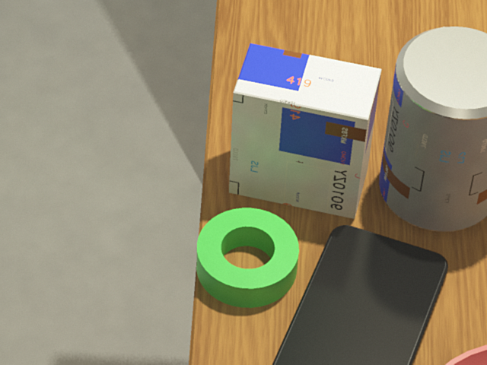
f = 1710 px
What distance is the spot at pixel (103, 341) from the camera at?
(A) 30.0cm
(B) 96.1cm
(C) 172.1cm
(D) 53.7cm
(C)
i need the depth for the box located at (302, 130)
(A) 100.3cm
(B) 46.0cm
(A)
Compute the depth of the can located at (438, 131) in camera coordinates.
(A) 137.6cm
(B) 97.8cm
(B)
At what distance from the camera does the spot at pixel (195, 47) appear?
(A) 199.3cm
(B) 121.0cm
(A)
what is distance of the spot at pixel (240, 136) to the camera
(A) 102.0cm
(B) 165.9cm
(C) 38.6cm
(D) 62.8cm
(A)
